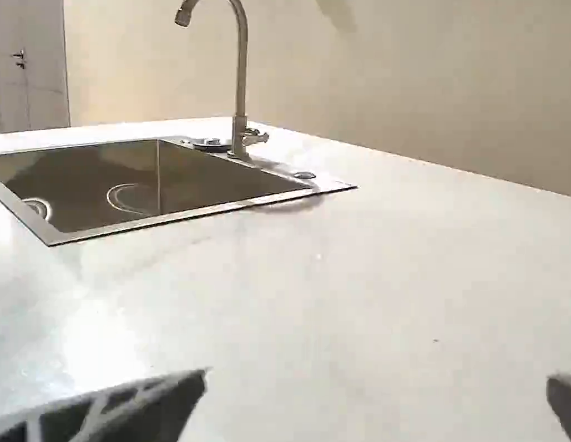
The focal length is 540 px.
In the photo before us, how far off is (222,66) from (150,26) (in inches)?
20.07

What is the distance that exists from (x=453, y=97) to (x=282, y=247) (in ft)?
2.779

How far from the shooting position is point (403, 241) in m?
0.601

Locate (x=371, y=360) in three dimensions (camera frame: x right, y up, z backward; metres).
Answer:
(0.057, -0.097, -0.368)

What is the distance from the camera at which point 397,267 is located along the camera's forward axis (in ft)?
1.721

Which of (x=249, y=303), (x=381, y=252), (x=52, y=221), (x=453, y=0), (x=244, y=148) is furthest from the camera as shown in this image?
(x=453, y=0)

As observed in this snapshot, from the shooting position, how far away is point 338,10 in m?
1.468

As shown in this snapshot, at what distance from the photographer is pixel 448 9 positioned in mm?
1210

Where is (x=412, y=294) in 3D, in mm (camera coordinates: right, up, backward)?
(109, -65, -469)

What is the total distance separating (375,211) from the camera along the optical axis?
71.1 cm

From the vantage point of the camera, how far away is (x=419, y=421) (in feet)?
0.993

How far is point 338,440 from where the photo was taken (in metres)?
0.289

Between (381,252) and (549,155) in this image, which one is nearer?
(381,252)

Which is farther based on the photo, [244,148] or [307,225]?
[244,148]

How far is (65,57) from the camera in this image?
292.5 cm

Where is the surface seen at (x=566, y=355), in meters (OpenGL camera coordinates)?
(0.204, -0.100, -0.366)

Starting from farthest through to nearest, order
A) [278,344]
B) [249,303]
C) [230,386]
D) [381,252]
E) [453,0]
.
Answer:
[453,0] > [381,252] > [249,303] > [278,344] > [230,386]

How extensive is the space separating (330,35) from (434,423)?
137.0cm

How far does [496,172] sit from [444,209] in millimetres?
544

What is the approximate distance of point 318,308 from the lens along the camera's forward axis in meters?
0.441

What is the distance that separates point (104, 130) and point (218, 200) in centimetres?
64.0

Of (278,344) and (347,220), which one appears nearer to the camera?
(278,344)

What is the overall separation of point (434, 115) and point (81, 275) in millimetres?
1012
